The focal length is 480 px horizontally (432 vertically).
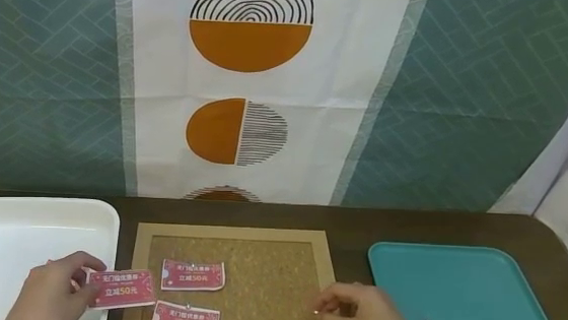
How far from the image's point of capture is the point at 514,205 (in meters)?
0.889

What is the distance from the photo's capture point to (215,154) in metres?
0.741

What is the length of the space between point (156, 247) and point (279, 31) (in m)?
0.399

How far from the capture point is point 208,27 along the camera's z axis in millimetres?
586

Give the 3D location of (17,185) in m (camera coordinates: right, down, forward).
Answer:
(-0.452, 0.050, 0.754)

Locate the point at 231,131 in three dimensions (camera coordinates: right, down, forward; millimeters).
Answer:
(-77, -47, 712)

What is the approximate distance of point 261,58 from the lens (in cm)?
62.9

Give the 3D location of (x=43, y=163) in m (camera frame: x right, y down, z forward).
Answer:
(-0.383, 0.009, 0.715)

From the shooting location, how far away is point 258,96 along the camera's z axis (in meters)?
0.673

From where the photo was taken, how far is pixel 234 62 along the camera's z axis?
626mm

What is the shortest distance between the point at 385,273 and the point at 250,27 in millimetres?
437

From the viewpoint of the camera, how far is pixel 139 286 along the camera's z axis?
598 millimetres

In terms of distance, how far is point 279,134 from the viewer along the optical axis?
2.388 feet

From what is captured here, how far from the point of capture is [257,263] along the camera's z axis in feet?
2.412

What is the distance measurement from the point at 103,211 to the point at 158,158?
0.124 metres

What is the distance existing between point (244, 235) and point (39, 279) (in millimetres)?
347
